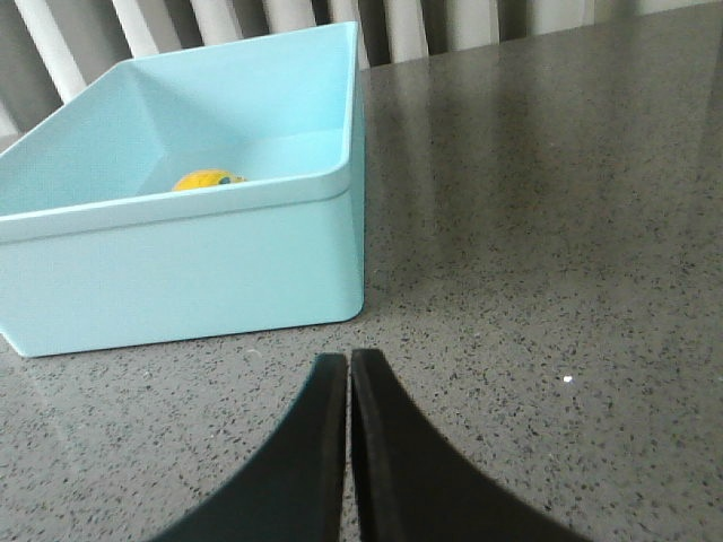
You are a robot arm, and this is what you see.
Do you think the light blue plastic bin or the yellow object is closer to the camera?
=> light blue plastic bin
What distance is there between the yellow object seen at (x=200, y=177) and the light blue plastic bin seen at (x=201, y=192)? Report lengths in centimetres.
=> 17
